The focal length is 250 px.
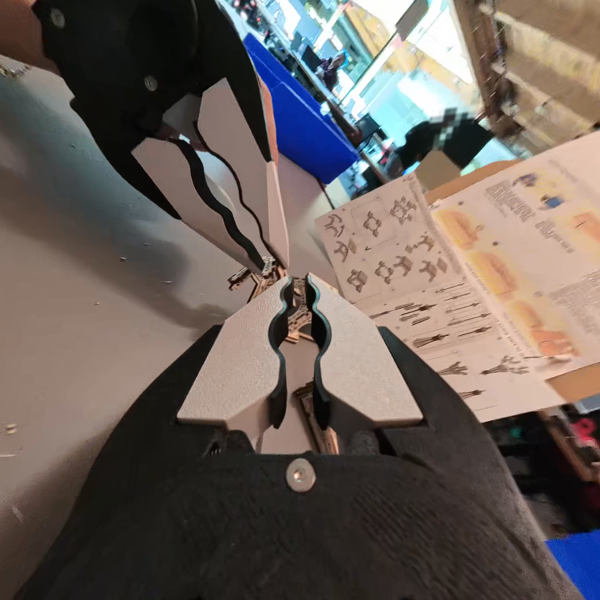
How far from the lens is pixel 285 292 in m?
0.118

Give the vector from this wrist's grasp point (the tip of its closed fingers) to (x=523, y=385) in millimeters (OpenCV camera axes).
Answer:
(234, 104, 110)

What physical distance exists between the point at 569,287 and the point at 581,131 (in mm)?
6852

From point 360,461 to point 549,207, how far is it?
0.485 meters

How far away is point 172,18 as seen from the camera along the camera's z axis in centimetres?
10.9

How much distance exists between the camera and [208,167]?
1.049 feet

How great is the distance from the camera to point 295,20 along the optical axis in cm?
416.1

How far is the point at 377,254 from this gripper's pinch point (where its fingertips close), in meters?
0.267

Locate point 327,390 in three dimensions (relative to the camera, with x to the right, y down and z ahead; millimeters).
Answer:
(8, 25, 71)

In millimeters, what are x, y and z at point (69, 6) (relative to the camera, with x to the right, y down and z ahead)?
(-99, -126, 108)

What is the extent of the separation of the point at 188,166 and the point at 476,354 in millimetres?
339

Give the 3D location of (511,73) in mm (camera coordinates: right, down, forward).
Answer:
(3967, -4254, 4724)

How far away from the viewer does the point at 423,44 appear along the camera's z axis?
16.363ft

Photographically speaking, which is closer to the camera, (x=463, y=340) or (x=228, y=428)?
(x=228, y=428)

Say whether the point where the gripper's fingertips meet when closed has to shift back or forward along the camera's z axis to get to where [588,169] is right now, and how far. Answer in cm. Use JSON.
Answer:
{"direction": "forward", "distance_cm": 20.9}

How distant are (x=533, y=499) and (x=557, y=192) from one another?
175.2cm

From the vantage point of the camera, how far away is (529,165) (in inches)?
15.23

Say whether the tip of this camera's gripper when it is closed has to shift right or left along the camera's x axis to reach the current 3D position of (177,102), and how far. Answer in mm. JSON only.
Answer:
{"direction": "left", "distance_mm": 63}

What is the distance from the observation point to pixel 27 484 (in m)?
0.097

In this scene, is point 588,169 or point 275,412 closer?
point 275,412

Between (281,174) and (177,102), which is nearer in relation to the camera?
(177,102)

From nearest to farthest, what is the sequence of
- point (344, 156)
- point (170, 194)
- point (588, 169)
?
point (170, 194) < point (588, 169) < point (344, 156)

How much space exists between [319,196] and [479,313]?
16.20 inches

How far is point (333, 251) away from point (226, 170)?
194 mm

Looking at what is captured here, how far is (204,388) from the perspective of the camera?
0.233 feet

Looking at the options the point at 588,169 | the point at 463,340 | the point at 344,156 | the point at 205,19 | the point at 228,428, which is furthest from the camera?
the point at 344,156

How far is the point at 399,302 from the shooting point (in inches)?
13.60
